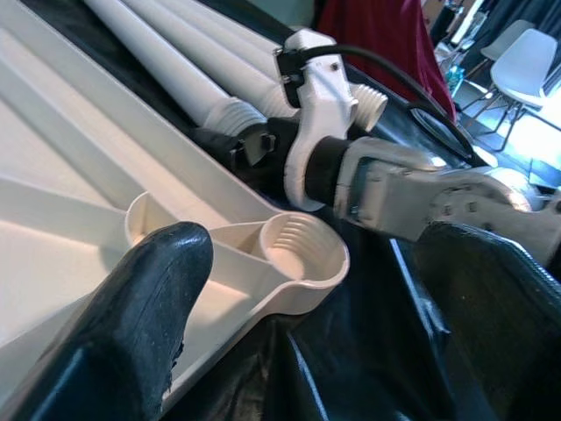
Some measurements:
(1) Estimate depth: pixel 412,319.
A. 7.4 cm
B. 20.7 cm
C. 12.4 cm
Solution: B
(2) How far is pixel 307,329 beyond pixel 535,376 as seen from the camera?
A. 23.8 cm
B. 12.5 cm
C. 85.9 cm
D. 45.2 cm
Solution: B
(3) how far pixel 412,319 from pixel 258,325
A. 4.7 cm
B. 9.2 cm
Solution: B
